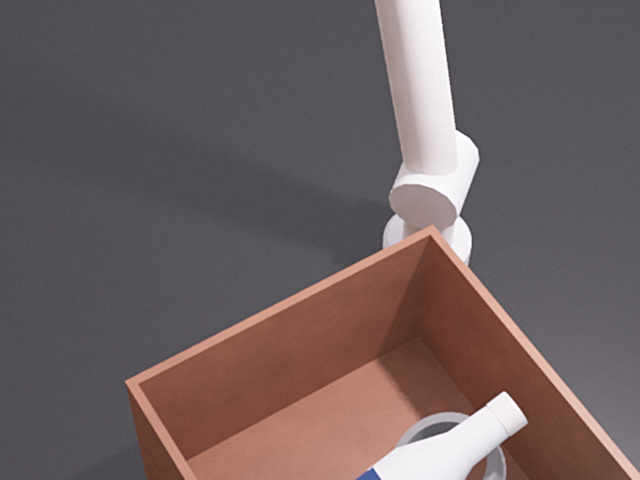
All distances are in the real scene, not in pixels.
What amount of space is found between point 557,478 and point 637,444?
0.121m

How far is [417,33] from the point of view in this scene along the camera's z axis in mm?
1104

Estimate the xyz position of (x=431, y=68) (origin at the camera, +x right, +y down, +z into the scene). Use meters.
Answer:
(0.093, -0.143, 1.137)

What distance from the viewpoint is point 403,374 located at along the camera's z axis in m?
1.295

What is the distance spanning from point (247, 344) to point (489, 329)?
20.6 centimetres

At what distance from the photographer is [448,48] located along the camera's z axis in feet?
5.084

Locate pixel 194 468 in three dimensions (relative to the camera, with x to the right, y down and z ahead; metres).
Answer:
(-0.114, 0.207, 1.236)

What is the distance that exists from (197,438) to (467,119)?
1.605 ft

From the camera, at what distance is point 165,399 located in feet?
3.736

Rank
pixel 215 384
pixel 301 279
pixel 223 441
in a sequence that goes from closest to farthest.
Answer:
pixel 215 384 < pixel 223 441 < pixel 301 279

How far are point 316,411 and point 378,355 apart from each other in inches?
3.27

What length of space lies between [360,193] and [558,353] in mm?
270

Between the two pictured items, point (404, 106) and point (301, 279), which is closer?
point (404, 106)

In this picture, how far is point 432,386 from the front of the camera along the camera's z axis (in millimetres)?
1287

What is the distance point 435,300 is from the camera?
1241 millimetres

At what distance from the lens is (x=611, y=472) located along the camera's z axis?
1075 mm

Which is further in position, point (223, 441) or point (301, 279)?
point (301, 279)

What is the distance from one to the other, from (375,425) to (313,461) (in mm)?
68

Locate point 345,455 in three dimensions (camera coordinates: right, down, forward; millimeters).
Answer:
(23, 197, 1245)

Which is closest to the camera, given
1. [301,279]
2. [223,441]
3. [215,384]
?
[215,384]

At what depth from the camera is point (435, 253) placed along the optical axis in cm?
119.4

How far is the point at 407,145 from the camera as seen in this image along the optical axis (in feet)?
3.986

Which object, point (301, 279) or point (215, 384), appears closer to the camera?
point (215, 384)
